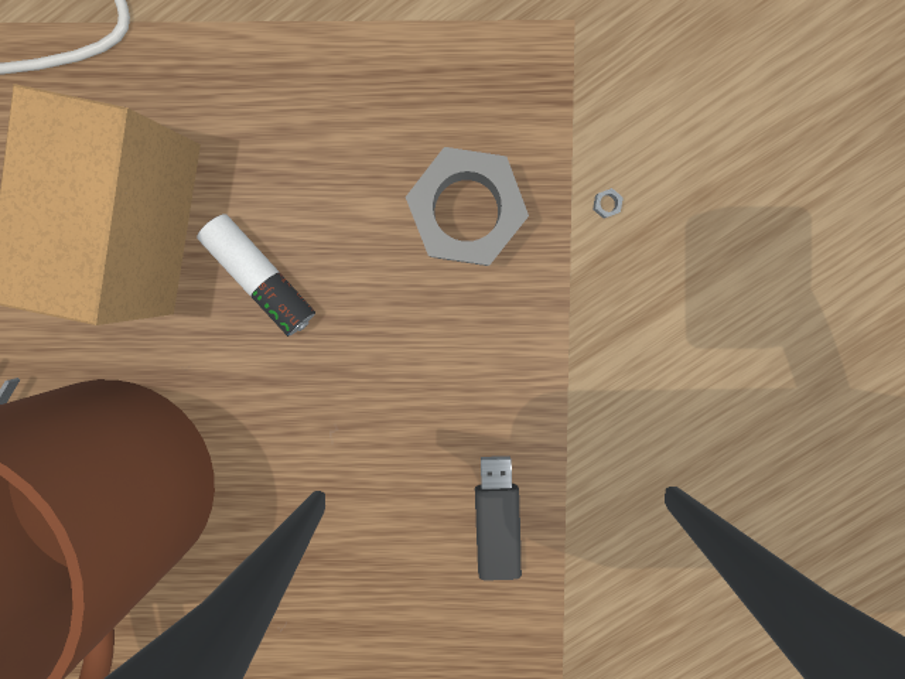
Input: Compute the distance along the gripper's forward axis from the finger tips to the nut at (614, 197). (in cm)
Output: 8.4 cm.
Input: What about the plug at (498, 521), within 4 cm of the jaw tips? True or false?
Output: False.
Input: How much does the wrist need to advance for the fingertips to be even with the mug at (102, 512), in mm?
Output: 13 mm.
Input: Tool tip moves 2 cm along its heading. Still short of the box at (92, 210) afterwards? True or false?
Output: True.
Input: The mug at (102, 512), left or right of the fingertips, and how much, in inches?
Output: Left by 4.4 in.
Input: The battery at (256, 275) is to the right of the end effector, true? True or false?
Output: False.
